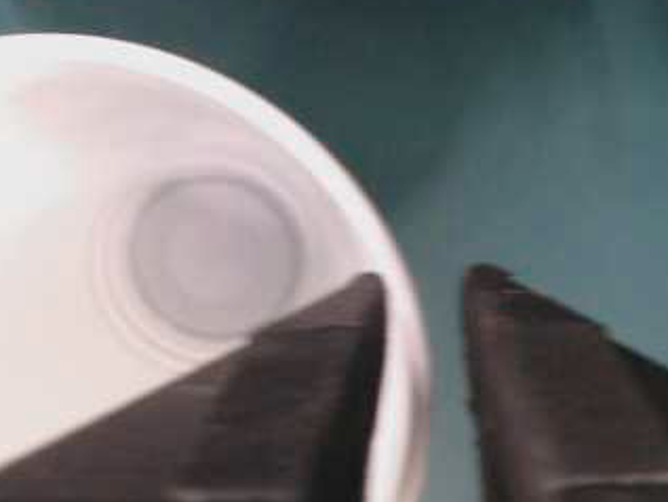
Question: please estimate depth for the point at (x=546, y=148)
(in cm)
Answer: 21.1 cm

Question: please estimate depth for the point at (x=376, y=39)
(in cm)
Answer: 21.1 cm

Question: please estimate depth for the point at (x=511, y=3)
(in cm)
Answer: 20.7 cm

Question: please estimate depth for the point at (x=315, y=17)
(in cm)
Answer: 21.1 cm

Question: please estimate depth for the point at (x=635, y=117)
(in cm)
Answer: 20.8 cm

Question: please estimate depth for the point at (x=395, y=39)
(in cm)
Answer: 21.1 cm

